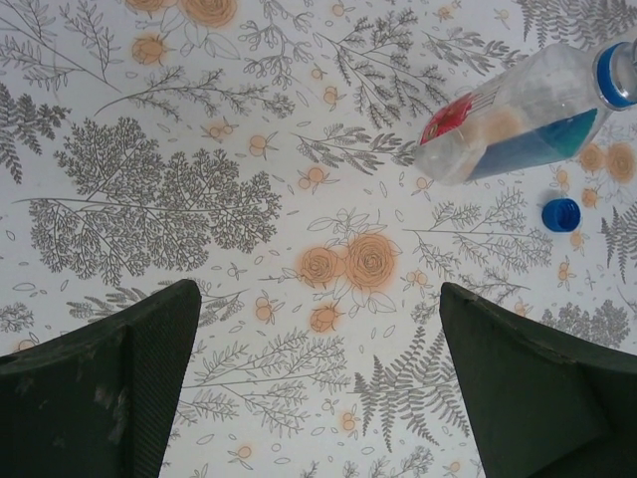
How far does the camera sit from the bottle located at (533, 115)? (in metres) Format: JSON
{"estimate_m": 0.204}
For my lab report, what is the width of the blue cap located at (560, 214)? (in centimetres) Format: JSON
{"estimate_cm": 3.4}
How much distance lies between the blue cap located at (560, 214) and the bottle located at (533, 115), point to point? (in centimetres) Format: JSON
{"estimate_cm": 18.7}
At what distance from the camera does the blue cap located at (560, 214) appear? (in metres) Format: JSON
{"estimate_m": 0.351}
